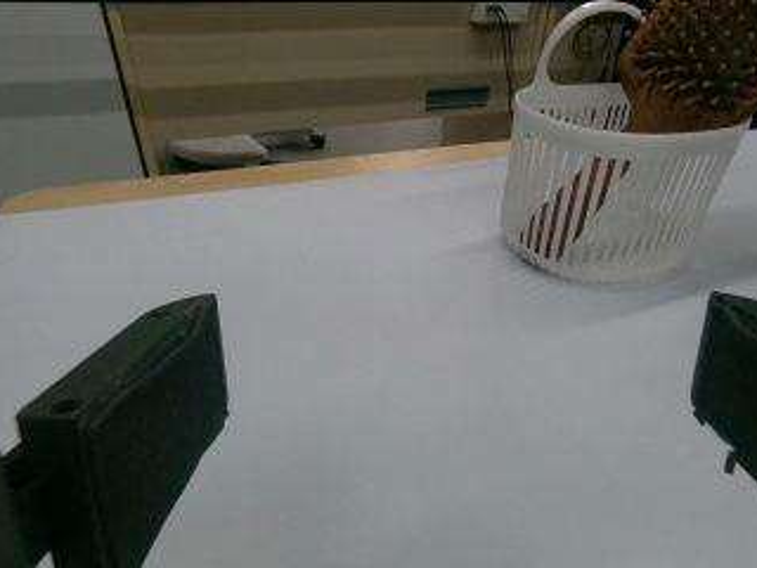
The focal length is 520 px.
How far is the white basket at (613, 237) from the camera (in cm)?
29.2
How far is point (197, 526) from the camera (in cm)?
17.4
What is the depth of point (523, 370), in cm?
24.4
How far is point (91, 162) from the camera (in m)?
1.240
